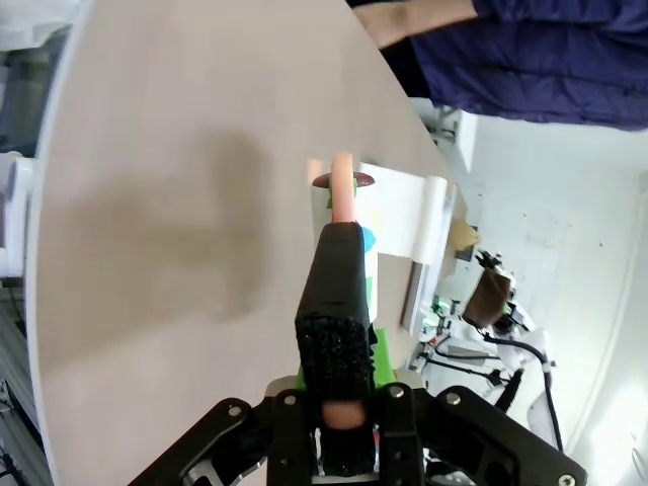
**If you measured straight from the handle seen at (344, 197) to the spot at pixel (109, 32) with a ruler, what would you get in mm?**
Around 141 millimetres.

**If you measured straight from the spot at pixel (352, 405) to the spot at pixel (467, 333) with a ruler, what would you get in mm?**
Around 2350 millimetres.

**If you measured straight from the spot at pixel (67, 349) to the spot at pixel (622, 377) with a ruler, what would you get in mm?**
Around 4356 millimetres.

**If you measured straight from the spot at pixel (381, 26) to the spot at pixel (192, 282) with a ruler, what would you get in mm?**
Around 546 millimetres.

